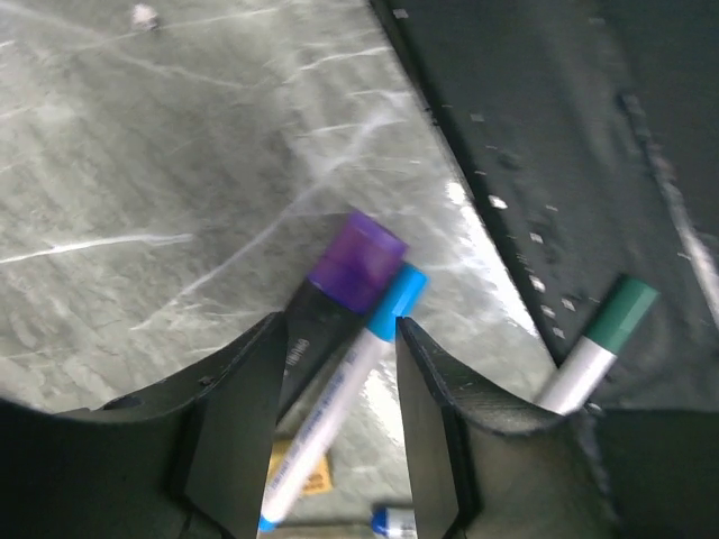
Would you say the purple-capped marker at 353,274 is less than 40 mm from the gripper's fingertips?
yes
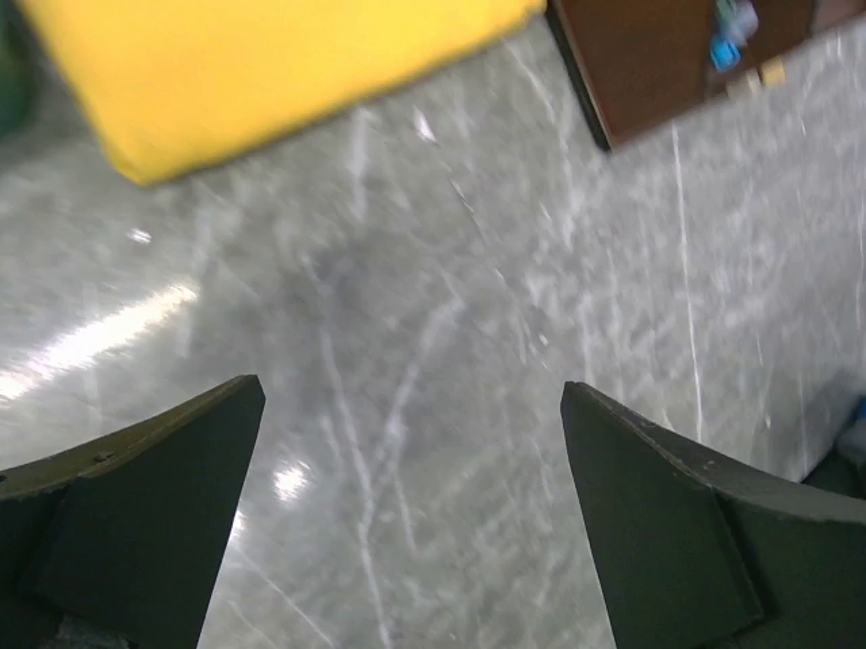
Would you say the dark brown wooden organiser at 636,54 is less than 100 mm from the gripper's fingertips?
no
